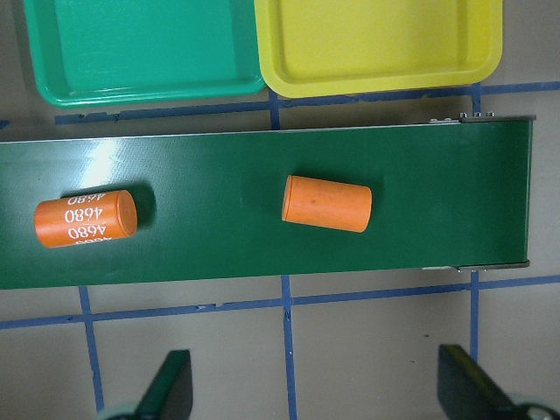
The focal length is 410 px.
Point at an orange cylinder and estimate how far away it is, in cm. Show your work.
Position in the image: (101, 216)
Endpoints: (82, 195), (88, 243)
Size in the image = √((88 − 82)² + (243 − 195)²) = 48 px
Real size ≈ 4.7 cm
Distance from the camera = focal length × real size / size in the image = 410 × 4.7 / 48 = 40.1 cm
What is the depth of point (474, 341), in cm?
52.7
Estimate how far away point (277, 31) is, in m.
0.446
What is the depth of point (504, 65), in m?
0.469
